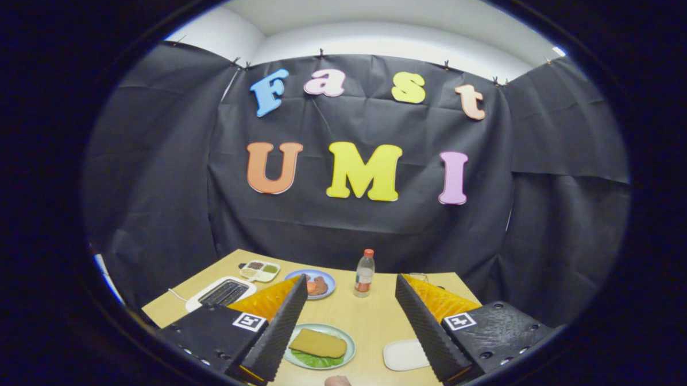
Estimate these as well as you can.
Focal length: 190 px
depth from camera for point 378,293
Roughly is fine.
61 centimetres
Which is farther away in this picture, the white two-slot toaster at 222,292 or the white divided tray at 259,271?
the white divided tray
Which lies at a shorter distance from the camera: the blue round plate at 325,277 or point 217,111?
the blue round plate at 325,277
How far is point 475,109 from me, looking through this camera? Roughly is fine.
77 centimetres
